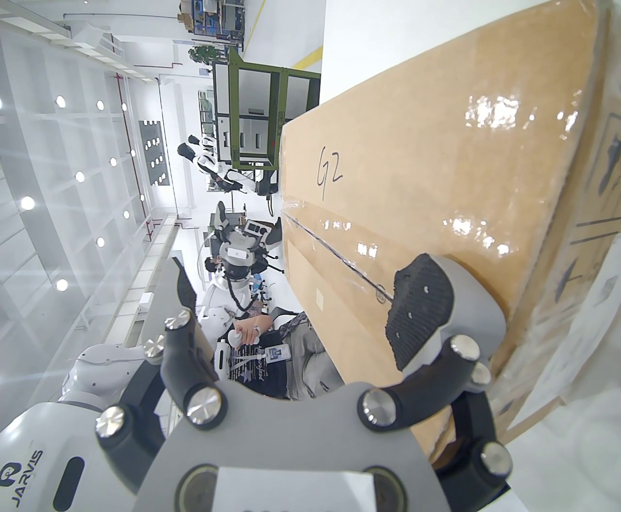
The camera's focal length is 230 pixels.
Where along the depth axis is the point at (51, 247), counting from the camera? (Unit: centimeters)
Roughly 383.9 cm from the viewpoint.
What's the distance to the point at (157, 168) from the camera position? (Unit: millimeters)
5856 mm.
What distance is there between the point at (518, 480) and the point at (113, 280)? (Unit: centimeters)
Approximately 648.1 cm.
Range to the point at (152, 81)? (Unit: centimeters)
It's 523.5 cm away.
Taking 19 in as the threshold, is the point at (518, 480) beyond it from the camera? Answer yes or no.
no
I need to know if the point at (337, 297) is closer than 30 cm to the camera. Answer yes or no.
yes
